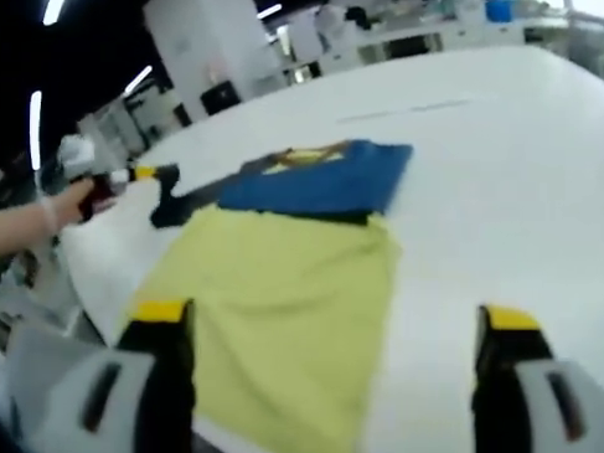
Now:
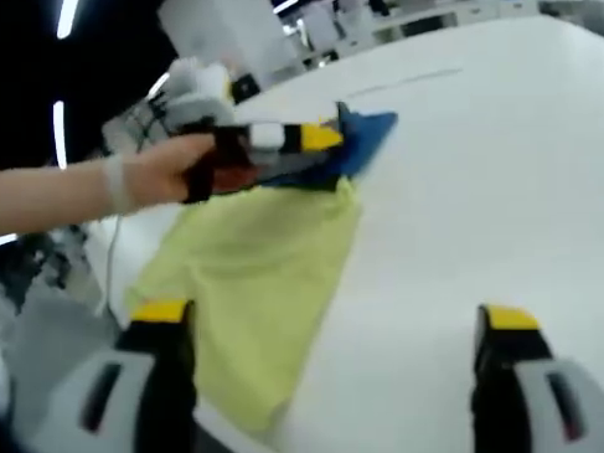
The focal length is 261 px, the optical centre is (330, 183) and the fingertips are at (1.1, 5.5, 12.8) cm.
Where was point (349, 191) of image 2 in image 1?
[382, 228]
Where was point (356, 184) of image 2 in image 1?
[388, 220]
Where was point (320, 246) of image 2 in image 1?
[361, 283]
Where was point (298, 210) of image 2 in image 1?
[326, 243]
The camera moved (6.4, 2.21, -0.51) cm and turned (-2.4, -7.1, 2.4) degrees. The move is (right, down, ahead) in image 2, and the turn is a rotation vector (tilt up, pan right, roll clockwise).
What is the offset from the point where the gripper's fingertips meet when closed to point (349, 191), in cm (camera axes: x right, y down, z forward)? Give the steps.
In image 1: (382, 228)
Lens distortion: small
Without the rotation = (382, 228) rotated by (2.4, 7.1, -2.4) degrees = (418, 215)
Shift in x = 418 - 349 = 69 px
Pixels from centre = 418 - 330 = 88 px
Depth = (focal length × move right - pixels from centre × move ahead) / shift = (261 × 6.4 - 88 × (-0.51)) / 69 = (1670.4 - (-44.88)) / 69 = 1715.28 / 69 = 24.9 cm
Right of the camera = (x - centre x) × depth / focal length = (349 - 330) × 24.9 / 261 = 1.8 cm
Down from the camera = (y - centre y) × depth / focal length = (191 - 183) × 24.9 / 261 = 0.8 cm
From the fingertips = (right, down, depth) - fingertips = (1.8, 0.8, 24.9) - (1.1, 5.5, 12.8) = (0.7, -4.7, 12.1) cm
Between the fingers? no
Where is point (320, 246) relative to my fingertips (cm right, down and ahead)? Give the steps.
In image 1: (361, 283)
Lens distortion: small
Without the rotation = (361, 283) rotated by (2.4, 7.1, -2.4) degrees = (398, 271)
Shift in x = 398 - 320 = 78 px
Pixels from centre = 398 - 330 = 68 px
Depth = (focal length × move right - pixels from centre × move ahead) / shift = (261 × 6.4 - 68 × (-0.51)) / 78 = (1670.4 - (-34.68)) / 78 = 1705.08 / 78 = 21.9 cm
Right of the camera = (x - centre x) × depth / focal length = (320 - 330) × 21.9 / 261 = -0.8 cm
Down from the camera = (y - centre y) × depth / focal length = (246 - 183) × 21.9 / 261 = 5.3 cm
From the fingertips = (right, down, depth) - fingertips = (-0.8, 5.3, 21.9) - (1.1, 5.5, 12.8) = (-1.9, -0.2, 9.1) cm
Between the fingers? no
